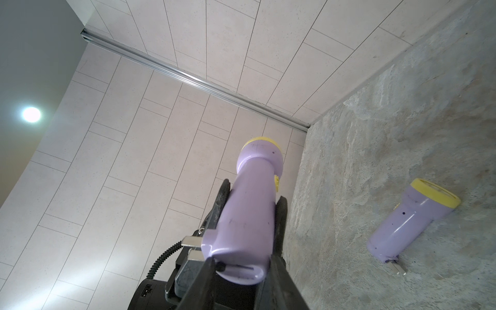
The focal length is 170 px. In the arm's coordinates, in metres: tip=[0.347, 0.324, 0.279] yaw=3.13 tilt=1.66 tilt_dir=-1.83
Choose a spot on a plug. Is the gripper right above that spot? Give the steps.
Plug: pixel (209, 242)
Where the gripper would land: (248, 266)
Gap right in the image ~ -0.002 m
Gap up in the image ~ 0.012 m
Image right, in the arm's axes = (cos(yaw), sin(yaw)) = (cos(3.13), sin(3.13)) = (-1.000, 0.012)
Image up, in the arm's axes = (-sin(yaw), cos(yaw)) = (-0.012, -1.000)
Move = gap right * image right + gap up * image up = -0.002 * (-1.000, 0.012) + 0.012 * (-0.012, -1.000) = (0.002, -0.012) m
Goal = tip + move = (0.347, 0.324) + (0.002, -0.012) = (0.349, 0.312) m
Length of the move = sqrt(0.002**2 + (-0.012)**2) = 0.012 m
Lined up (within 0.02 m)? 0.012 < 0.02, so yes
